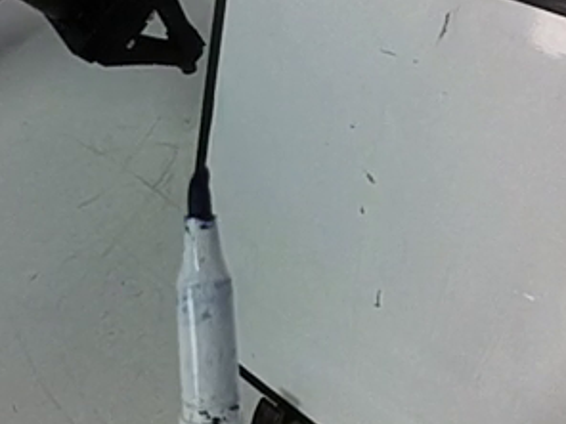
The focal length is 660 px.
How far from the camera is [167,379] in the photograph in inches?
13.89

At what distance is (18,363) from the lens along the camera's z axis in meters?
0.377

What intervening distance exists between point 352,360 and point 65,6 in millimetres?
247

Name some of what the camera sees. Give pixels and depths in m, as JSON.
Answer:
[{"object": "uncapped white marker", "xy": [207, 329], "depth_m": 0.095}]

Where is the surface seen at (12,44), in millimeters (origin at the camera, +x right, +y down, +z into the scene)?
(-261, -162, 587)

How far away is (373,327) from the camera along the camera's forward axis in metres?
0.258

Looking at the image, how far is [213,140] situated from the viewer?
0.293 metres

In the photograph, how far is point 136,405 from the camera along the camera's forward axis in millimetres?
348

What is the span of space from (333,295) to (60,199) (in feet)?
0.851

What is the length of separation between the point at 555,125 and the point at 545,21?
31 mm

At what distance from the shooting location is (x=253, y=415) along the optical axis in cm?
32.4

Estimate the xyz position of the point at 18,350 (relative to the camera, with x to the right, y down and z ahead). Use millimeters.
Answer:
(-164, 89, 384)

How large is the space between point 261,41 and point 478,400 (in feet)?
0.534

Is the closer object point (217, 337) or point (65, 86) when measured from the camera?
point (217, 337)

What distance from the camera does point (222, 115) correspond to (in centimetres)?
28.4

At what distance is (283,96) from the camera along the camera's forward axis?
25.8 cm

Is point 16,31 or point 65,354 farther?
point 16,31

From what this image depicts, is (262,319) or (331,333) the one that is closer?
(331,333)
